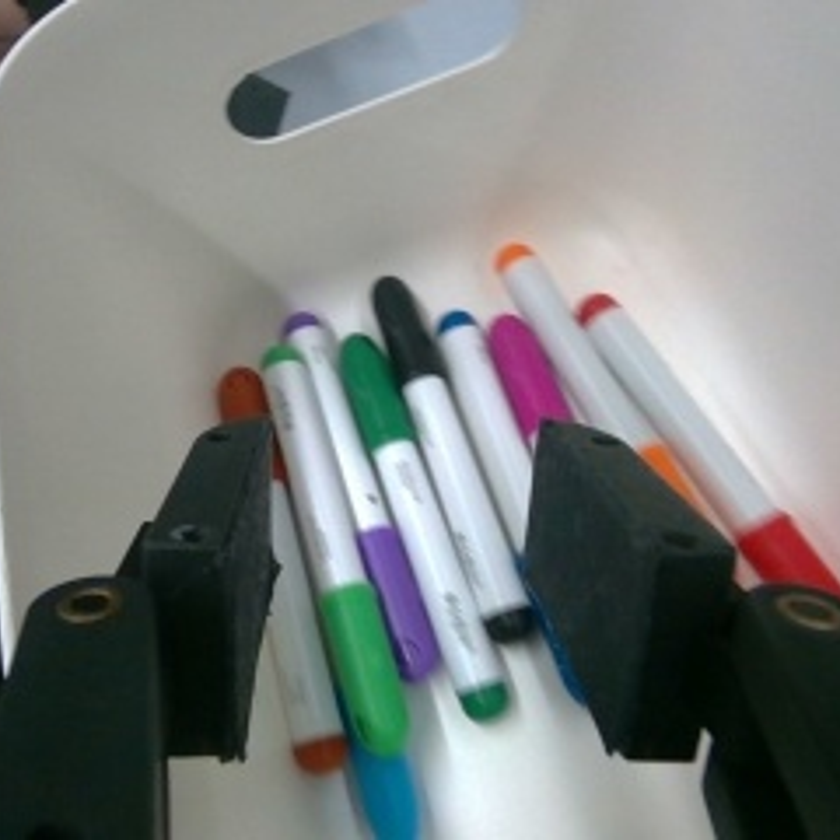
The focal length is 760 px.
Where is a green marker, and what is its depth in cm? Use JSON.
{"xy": [474, 666], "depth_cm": 21.9}
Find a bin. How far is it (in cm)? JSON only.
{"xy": [778, 166], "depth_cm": 19.7}
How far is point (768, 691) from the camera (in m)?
0.063
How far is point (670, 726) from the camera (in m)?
0.078
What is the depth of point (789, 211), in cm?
19.9
